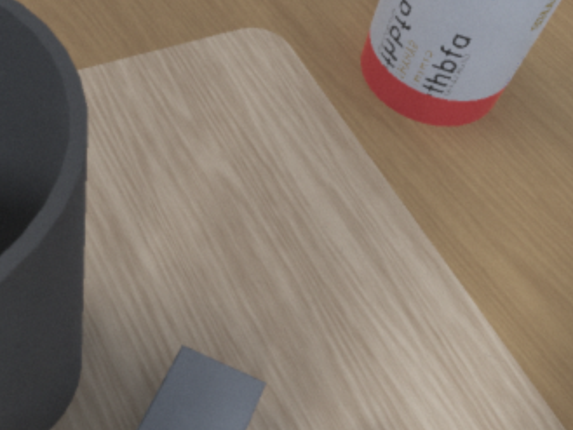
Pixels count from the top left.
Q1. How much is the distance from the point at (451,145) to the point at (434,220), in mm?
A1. 41

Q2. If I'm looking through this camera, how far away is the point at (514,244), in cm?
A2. 24.7

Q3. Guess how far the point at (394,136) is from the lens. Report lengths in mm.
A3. 269

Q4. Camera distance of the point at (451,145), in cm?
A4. 27.2

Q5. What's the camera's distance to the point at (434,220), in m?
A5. 0.248

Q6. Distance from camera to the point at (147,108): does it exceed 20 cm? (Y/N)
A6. Y

